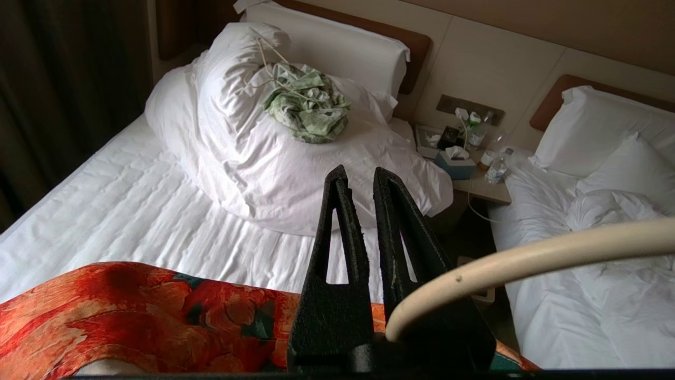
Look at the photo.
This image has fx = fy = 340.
distance from camera to the surface at [506, 139]? [millimetres] No need to be exact. Tell me briefly. -> 1827 mm, roughly.
Distance of the surface at [272, 81] from the lens? [millimetres] No need to be exact. Answer in a sentence. -> Its depth is about 1050 mm.
So how far away from us is the surface at [290, 25] in this picture? [millimetres] No need to be exact. Answer in a sentence. -> Its depth is about 1399 mm.
Next: the surface at [414, 146] or the surface at [266, 117], which is closer to the camera? Answer in a sentence. -> I'd say the surface at [266, 117].
In this picture, how far from the camera is the surface at [213, 243]? [millimetres] No need to be exact. Tell me briefly. -> 1007 mm, roughly.
Estimate the camera's range to the surface at [341, 135]. [millimetres] No need to be exact. Tell me briefly. -> Estimated at 1077 mm.
If I drew a straight line from the surface at [506, 139] to the surface at [266, 117], how long would it be? [millimetres] No need to be exact. Tell me briefly. -> roughly 1379 mm
